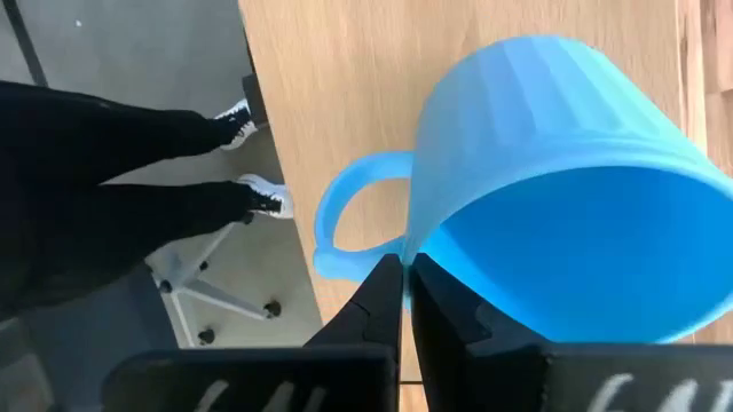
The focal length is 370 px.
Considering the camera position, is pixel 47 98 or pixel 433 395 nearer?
pixel 433 395

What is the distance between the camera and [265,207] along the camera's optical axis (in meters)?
1.15

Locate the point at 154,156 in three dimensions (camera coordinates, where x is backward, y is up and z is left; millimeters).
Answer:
(-843, 119, 499)

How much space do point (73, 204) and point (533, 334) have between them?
782mm

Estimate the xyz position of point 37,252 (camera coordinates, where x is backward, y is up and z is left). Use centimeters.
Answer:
(-55.8, -6.7, 50.9)

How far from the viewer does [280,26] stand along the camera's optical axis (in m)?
0.20

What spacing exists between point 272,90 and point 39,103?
2.122 ft

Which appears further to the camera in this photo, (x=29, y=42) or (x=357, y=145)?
(x=29, y=42)

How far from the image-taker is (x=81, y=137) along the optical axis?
2.147 ft

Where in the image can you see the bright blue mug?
(538, 172)

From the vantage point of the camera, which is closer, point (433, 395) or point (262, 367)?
point (262, 367)

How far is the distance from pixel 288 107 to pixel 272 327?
4.169 ft

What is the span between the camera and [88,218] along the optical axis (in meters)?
0.65

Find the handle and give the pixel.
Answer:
[343, 218]

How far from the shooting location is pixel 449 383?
0.07 metres

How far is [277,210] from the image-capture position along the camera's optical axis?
45.22 inches

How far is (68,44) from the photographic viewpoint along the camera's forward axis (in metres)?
1.27

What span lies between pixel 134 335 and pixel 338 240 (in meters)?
1.01

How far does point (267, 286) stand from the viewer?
1296mm
